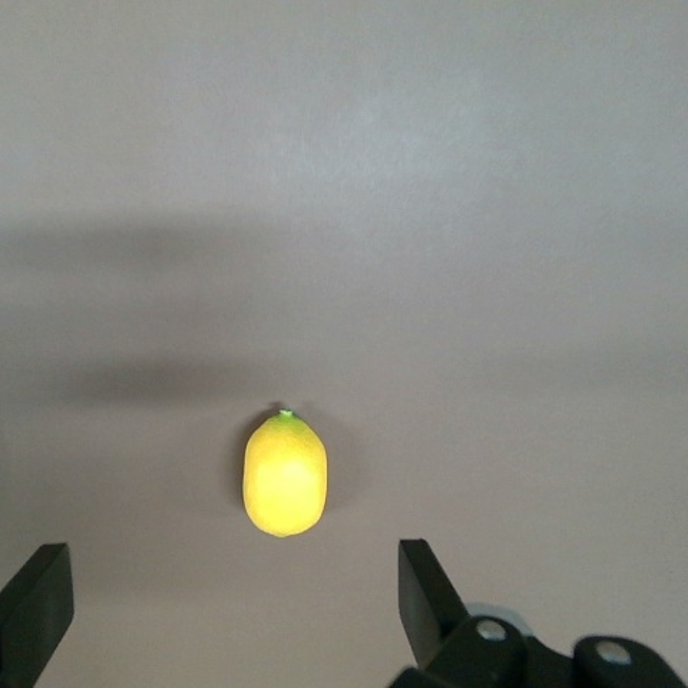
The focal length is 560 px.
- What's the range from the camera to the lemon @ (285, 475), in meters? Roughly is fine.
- 0.37 meters.
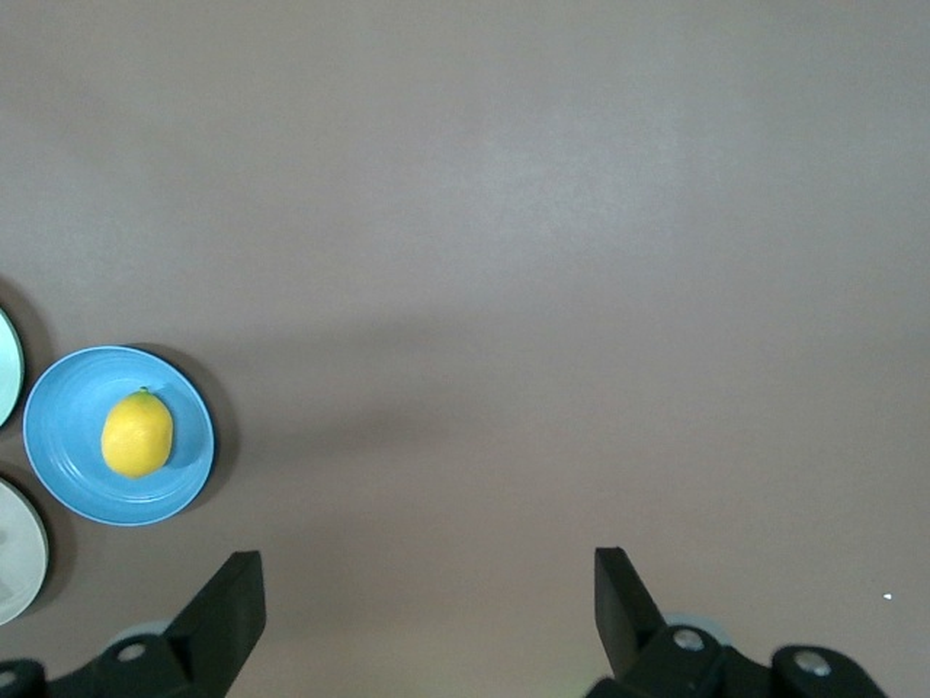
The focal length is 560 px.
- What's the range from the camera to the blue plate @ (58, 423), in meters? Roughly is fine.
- 0.59 meters.
